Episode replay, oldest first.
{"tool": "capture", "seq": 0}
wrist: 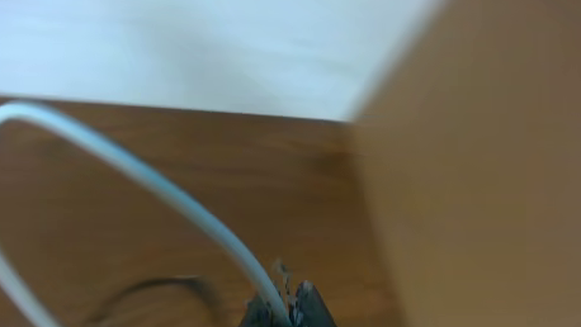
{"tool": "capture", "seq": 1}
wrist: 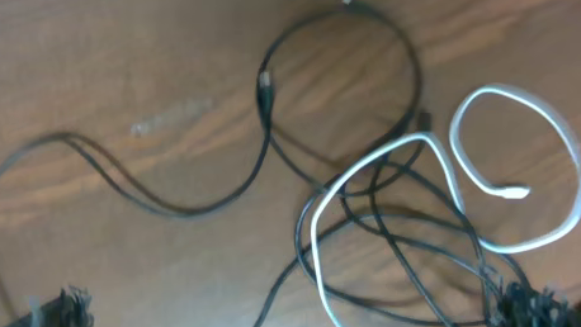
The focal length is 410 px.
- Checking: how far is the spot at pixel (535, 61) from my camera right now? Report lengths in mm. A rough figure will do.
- I'd estimate 394 millimeters.
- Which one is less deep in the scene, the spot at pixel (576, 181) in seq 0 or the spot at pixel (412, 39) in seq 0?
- The spot at pixel (576, 181) in seq 0 is the nearer one.
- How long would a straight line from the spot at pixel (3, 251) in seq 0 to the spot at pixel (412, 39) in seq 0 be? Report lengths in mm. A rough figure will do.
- Estimated: 581 millimeters.
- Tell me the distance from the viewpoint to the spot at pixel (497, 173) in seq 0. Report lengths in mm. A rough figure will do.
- Close to 460 millimeters.
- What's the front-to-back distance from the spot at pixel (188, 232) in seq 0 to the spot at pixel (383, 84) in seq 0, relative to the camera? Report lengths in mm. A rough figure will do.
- by 116 millimeters
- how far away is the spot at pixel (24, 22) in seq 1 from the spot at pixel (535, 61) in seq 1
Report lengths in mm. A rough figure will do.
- Close to 505 millimeters.
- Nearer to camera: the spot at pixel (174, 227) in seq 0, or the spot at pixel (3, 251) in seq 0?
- That would be the spot at pixel (3, 251) in seq 0.
